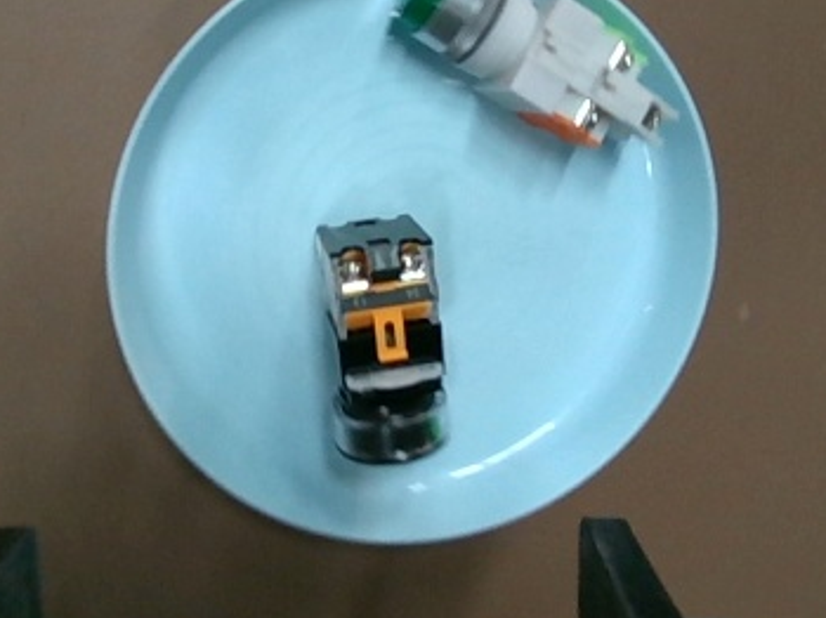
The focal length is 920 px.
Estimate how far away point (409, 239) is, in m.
0.254
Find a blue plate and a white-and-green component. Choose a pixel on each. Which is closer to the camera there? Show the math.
Blue plate: pixel (225, 258), depth ≈ 27.5 cm
White-and-green component: pixel (534, 53), depth ≈ 24.7 cm
Compare the depths: 24.7 < 27.5
Answer: white-and-green component
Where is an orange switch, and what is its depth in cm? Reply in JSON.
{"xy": [385, 340], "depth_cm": 25.3}
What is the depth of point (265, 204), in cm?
27.4
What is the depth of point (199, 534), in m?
0.290
